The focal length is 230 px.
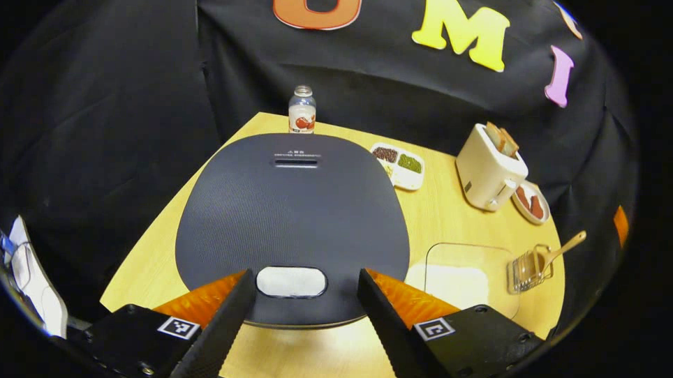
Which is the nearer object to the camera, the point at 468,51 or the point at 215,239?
the point at 215,239

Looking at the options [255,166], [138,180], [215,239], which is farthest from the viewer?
[138,180]

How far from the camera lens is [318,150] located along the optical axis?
9.77 inches

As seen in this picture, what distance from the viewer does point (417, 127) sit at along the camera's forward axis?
704 mm

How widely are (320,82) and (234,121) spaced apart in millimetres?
369

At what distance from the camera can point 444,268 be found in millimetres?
346

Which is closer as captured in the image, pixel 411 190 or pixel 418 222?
pixel 418 222

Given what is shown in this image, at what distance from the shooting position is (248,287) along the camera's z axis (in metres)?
0.13

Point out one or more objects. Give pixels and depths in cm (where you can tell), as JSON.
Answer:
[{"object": "spoon", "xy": [551, 256]}, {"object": "wire holder", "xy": [527, 269]}, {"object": "pale oval button", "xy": [292, 282], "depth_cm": 14.9}]

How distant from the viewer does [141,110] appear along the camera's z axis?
0.43 metres

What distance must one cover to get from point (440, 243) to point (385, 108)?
50.3cm

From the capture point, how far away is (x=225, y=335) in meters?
0.07

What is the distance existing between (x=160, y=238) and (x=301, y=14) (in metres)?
0.74

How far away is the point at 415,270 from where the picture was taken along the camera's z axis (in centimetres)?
33.8

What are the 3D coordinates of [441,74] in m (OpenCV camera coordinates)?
(0.340, -0.396, 0.556)

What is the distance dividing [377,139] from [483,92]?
43.3 centimetres

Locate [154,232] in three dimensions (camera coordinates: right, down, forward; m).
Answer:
(-0.326, 0.095, 0.298)

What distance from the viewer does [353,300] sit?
14.6 centimetres
